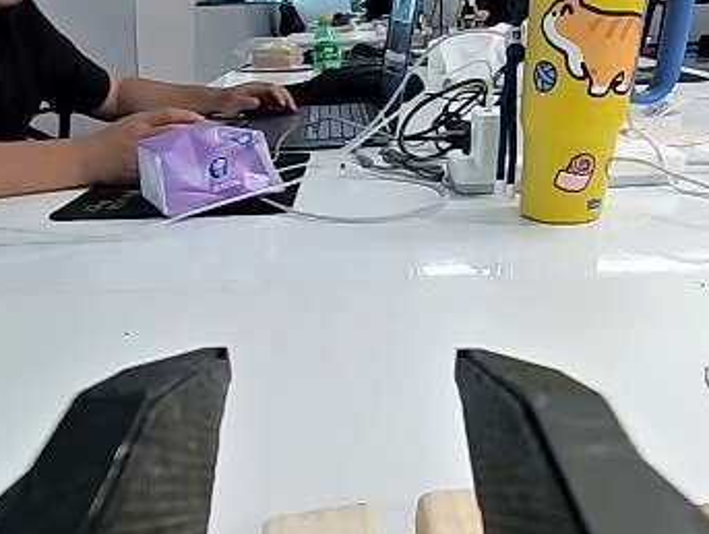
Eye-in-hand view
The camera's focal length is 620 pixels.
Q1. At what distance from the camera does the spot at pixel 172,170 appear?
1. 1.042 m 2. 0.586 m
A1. 2. 0.586 m

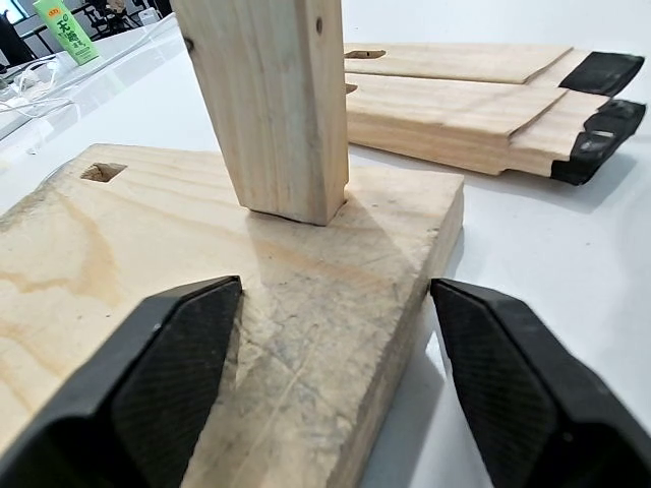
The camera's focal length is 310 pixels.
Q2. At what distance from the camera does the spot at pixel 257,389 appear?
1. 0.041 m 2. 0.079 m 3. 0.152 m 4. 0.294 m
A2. 2. 0.079 m

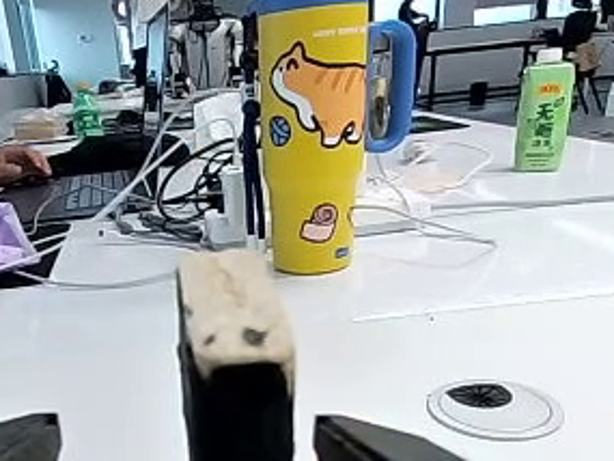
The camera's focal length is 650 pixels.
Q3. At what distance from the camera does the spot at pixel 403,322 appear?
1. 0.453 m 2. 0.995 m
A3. 1. 0.453 m

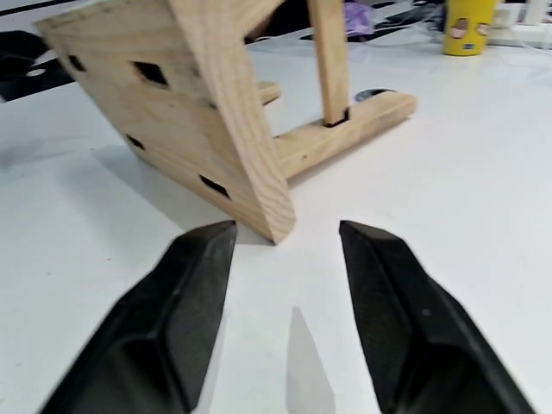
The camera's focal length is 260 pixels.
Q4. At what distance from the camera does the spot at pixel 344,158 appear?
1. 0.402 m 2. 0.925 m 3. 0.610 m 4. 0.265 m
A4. 4. 0.265 m

